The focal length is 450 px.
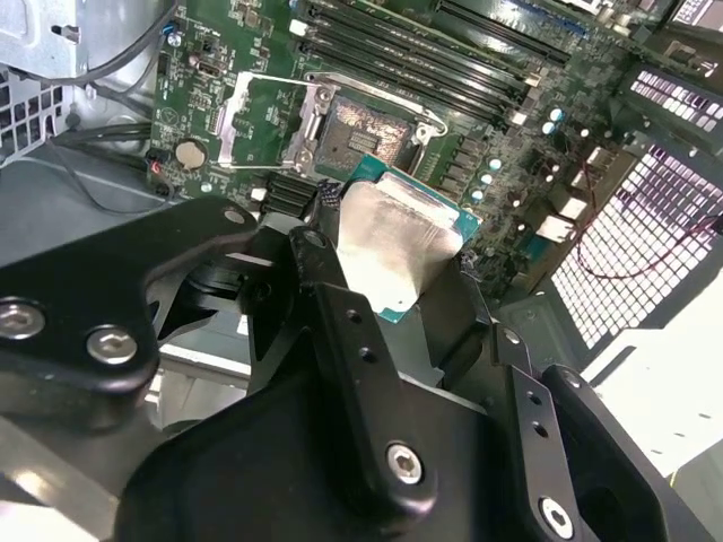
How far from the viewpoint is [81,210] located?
0.975 feet

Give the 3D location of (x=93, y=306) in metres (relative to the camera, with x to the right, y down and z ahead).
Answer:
(-0.038, 0.005, 0.064)

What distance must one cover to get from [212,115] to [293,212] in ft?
0.29

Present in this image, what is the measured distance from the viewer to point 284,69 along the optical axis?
11.37 inches

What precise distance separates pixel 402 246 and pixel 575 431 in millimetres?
73

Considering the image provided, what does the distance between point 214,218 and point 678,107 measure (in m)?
0.25

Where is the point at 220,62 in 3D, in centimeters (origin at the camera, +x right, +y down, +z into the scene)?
(-8.9, -13.3, 28.6)

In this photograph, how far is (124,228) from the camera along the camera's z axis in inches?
3.22

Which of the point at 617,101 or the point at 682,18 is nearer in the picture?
the point at 682,18

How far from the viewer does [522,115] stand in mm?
283

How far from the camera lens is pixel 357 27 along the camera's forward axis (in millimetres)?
271

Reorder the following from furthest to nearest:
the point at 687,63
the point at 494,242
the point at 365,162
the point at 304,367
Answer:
the point at 494,242, the point at 687,63, the point at 365,162, the point at 304,367

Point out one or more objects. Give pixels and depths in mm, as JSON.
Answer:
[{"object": "cpu cover", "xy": [263, 122], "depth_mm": 309}]

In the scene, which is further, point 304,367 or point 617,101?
point 617,101

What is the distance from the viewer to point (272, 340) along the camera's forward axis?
0.10 m

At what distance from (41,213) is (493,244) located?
320mm

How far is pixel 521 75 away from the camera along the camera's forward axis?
0.864ft

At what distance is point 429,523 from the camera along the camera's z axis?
0.06 metres
